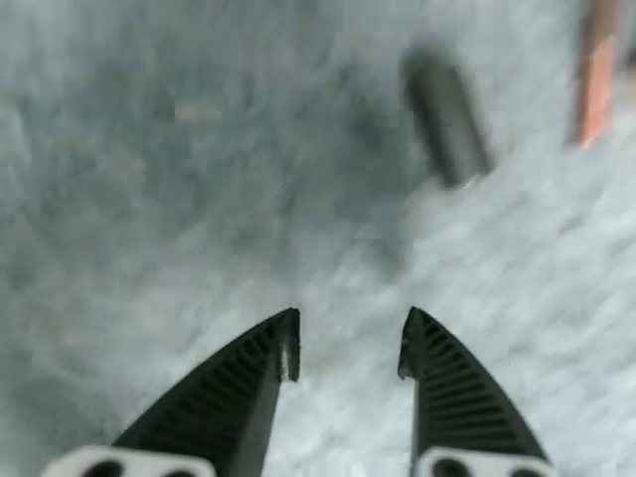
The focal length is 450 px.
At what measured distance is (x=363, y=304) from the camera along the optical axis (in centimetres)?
14.6

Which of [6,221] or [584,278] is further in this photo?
[584,278]

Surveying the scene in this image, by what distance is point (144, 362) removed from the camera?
0.137 meters

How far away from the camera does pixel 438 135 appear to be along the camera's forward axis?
0.454ft

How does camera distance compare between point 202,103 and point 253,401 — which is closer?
point 253,401

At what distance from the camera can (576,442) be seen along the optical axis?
0.164m

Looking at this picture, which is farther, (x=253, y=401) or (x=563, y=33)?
(x=563, y=33)

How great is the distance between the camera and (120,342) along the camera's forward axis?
13.5 centimetres

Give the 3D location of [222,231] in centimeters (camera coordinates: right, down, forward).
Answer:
(-3.3, -0.2, 13.6)

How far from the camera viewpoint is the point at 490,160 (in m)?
0.142

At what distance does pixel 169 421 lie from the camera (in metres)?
0.083

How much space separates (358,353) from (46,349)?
94 mm

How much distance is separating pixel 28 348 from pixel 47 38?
88 millimetres

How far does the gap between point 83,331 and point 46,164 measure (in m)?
0.049

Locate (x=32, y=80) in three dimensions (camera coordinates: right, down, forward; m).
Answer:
(-0.082, -0.044, 0.124)

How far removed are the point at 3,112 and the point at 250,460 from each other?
0.374ft

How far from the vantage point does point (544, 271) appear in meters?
0.155

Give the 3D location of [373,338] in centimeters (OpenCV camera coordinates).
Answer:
(1.4, 3.3, 14.7)

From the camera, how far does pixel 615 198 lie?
0.156 m

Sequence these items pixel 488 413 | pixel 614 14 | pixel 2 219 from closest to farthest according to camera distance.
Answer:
pixel 488 413 → pixel 2 219 → pixel 614 14

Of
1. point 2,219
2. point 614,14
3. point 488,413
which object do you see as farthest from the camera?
point 614,14

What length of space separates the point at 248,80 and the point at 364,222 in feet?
0.180
